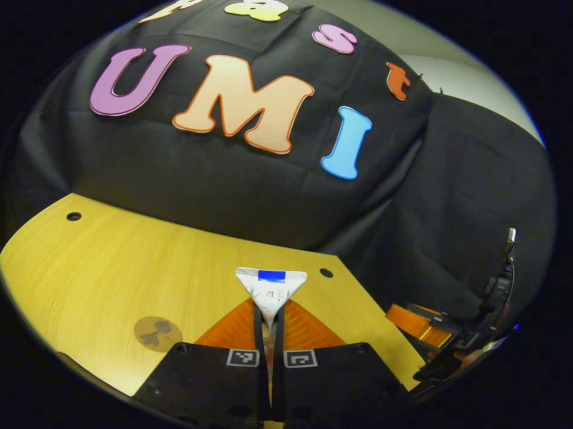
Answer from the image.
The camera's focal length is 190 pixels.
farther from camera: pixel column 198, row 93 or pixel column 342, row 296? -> pixel column 342, row 296
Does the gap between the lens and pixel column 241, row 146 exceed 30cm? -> Yes
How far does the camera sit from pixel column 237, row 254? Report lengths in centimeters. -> 54.8
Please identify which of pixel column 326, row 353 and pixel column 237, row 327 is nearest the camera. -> pixel column 326, row 353
